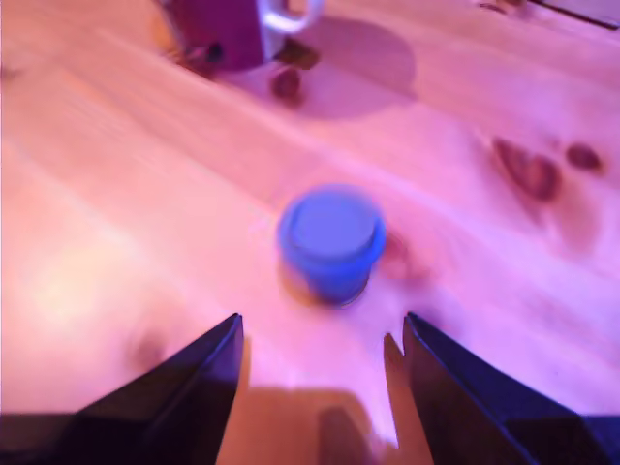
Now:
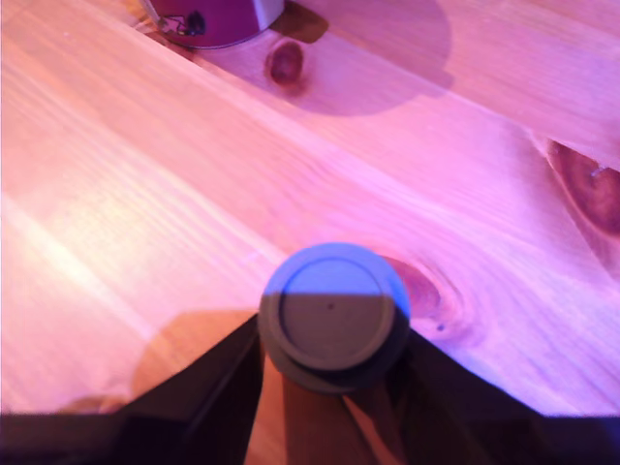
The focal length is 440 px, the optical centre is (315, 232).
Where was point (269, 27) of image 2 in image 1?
[274, 58]
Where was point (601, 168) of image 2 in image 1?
[531, 153]
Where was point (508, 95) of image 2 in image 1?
[460, 105]
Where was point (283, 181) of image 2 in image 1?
[285, 167]
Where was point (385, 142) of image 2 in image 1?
[365, 139]
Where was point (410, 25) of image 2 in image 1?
[384, 56]
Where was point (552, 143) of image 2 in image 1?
[495, 138]
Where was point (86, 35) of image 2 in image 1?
[124, 63]
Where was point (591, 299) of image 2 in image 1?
[524, 245]
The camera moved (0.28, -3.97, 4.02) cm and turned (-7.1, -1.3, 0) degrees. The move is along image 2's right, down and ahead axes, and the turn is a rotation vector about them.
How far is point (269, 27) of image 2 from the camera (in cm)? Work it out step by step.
In image 1: (274, 58)
Lens distortion: small
With the camera's turn undone = (274, 58) rotated by (7.1, 1.3, 0) degrees = (282, -8)
Parallax in y = -8 − 27 = -35 px
Pixels from centre = -8 − 232 = -240 px
Depth = (focal length × move down − pixels from centre × move ahead) ÷ parallax = (440 × (-3.97) − (-240) × 4.02) ÷ (-35) = (-1746.8 − (-964.8)) ÷ (-35) = -782 ÷ (-35) = 22.3 cm
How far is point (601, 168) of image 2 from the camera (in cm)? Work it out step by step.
In image 1: (531, 153)
Lens distortion: small
With the camera's turn undone = (531, 153) rotated by (7.1, 1.3, 0) degrees = (550, 94)
Parallax in y = 94 − 168 = -74 px
Pixels from centre = 94 − 232 = -138 px
Depth = (focal length × move down − pixels from centre × move ahead) ÷ parallax = (440 × (-3.97) − (-138) × 4.02) ÷ (-74) = (-1746.8 − (-554.76)) ÷ (-74) = -1192.04 ÷ (-74) = 16.1 cm
